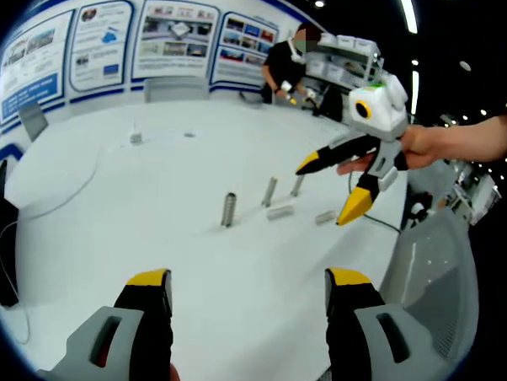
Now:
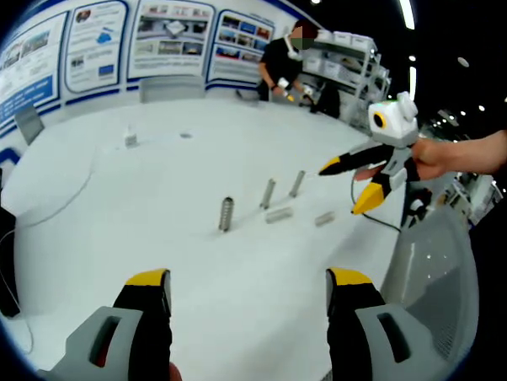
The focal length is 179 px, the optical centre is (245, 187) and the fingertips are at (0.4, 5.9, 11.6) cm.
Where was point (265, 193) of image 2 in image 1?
[267, 191]
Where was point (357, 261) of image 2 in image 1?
[356, 261]
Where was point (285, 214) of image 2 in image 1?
[287, 212]
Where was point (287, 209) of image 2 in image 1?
[288, 207]
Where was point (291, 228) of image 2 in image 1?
[292, 227]
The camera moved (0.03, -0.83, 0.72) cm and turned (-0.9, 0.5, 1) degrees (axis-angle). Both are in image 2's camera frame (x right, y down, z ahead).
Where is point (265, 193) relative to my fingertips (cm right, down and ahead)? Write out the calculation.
Match in image 1: (267, 191)
Lens distortion: small
Corrected for the turn = (267, 191) rotated by (0.9, -0.5, -1) degrees = (265, 188)
Shift in y = 188 − 193 = -5 px, too small to triangulate
Estimated depth ≈ 29.5 cm
Right of the camera = (x − centre x) × depth / focal length = (265 − 245) × 29.5 / 179 = 3.3 cm
Down from the camera = (y − centre y) × depth / focal length = (193 − 187) × 29.5 / 179 = 1.0 cm
Offset = (right, down, depth) − fingertips = (3.3, 1.0, 29.5) − (0.4, 5.9, 11.6) = (2.9, -4.9, 17.9) cm
Between the fingers? no
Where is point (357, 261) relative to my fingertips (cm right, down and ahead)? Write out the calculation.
Match in image 1: (356, 261)
Lens distortion: too large to triangulate
Estimated depth ≈ 24.2 cm
Right of the camera ≈ 19.0 cm
Down from the camera ≈ 12.5 cm
Offset = (right, down, depth) − fingertips = (19.0, 12.5, 24.2) − (0.4, 5.9, 11.6) = (18.6, 6.6, 12.6) cm
Between the fingers? no
